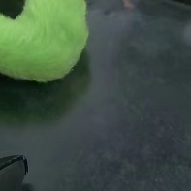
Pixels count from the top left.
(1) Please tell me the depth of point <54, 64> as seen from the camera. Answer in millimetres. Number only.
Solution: 137
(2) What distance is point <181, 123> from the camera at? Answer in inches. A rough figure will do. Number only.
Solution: 5
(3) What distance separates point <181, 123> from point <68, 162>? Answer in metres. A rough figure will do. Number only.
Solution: 0.04
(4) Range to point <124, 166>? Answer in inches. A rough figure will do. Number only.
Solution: 4
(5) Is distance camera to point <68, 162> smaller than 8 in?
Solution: Yes.
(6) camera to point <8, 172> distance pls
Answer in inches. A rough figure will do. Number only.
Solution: 4
